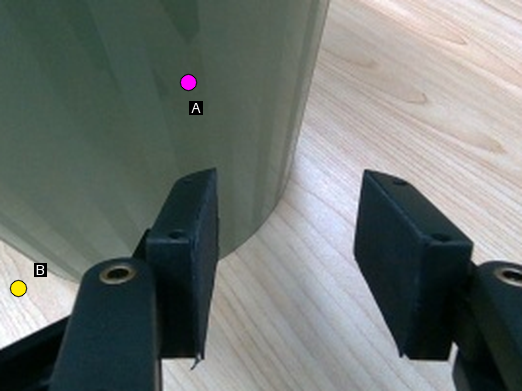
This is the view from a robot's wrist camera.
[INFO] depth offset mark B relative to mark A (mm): 106
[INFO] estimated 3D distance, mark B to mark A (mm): 158
